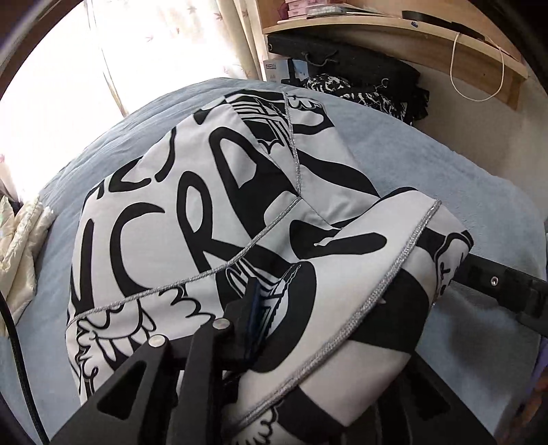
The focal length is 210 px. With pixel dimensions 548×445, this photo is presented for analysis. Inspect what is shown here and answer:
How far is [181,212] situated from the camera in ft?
0.48

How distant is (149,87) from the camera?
2.552 ft

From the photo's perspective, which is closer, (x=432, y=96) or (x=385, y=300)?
(x=385, y=300)

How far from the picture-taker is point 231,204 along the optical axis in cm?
14.6

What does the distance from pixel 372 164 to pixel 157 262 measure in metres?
0.31

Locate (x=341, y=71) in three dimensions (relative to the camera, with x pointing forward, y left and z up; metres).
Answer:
(0.584, -0.252, 0.589)

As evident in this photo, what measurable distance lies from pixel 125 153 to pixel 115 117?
677mm

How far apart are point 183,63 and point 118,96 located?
39.0 cm

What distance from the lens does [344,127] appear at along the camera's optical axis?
361 millimetres

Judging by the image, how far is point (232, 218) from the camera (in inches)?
5.63

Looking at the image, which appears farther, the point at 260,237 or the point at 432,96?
the point at 432,96

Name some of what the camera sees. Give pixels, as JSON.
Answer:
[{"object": "wooden shelf", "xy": [393, 30]}, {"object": "light blue blanket", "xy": [445, 164]}]

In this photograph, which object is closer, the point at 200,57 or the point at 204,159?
the point at 204,159

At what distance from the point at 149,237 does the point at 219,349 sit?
11.0 centimetres

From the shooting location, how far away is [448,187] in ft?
0.78

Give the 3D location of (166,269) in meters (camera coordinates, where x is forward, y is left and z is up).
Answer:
(0.127, 0.071, -0.025)

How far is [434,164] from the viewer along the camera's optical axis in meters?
0.27

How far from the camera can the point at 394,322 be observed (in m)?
0.06
